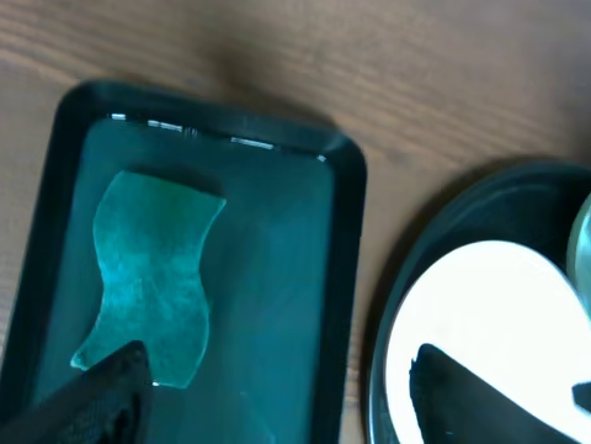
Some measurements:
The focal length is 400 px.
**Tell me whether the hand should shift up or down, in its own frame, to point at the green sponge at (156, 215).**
Down

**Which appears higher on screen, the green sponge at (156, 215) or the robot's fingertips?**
The green sponge at (156, 215)

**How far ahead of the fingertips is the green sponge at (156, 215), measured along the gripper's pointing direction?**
Around 14.0 centimetres

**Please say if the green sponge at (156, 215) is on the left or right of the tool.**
Left

